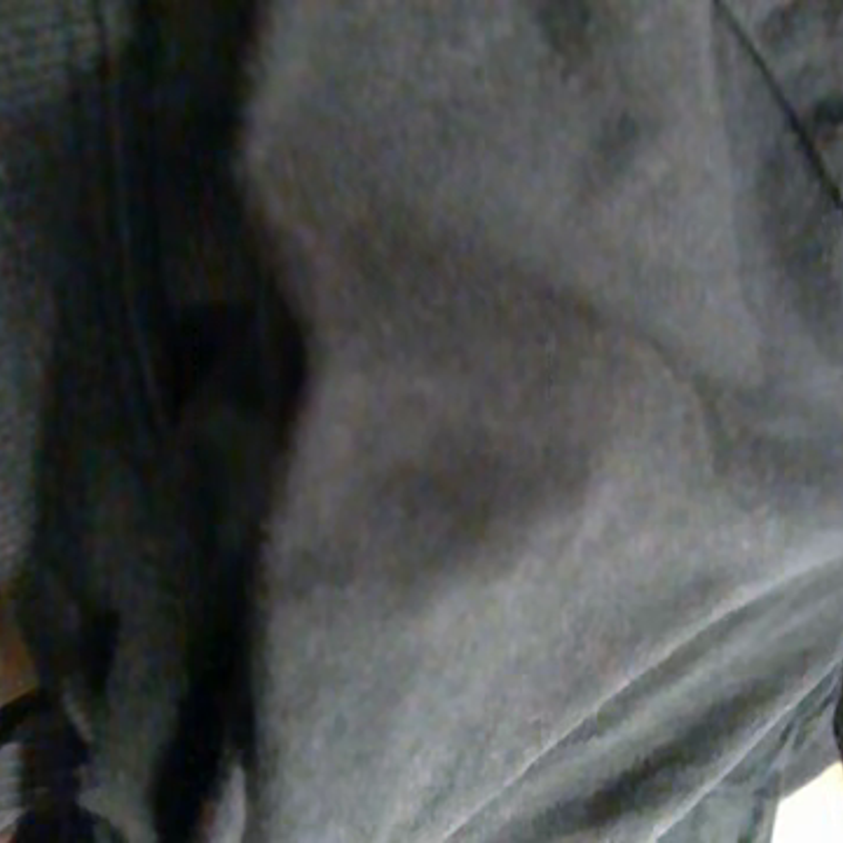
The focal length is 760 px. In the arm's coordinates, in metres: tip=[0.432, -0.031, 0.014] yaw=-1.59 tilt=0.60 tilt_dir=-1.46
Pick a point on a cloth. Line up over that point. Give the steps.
Cloth: at (680, 247)
Going straight down, the gripper lands at: (462, 673)
Offset right in the picture ≈ 0.039 m
Offset up in the picture ≈ 0.050 m
Picture right, in the arm's axes = (cos(yaw), sin(yaw)) = (cos(-1.59), sin(-1.59)) = (-0.019, -1.000)
Picture up, in the arm's axes = (-sin(yaw), cos(yaw)) = (1.000, -0.019)
Move = offset right · picture right + offset up · picture up = 0.039 · (-0.019, -1.000) + 0.050 · (1.000, -0.019) = (0.049, -0.040) m
New position = tip + move = (0.432, -0.031) + (0.049, -0.040) = (0.481, -0.071) m
Distance to move = √(0.049² + (-0.040)²) = 0.063 m
Lined up to begin with (within 0.02 m)? 0.063 ≥ 0.02, so no
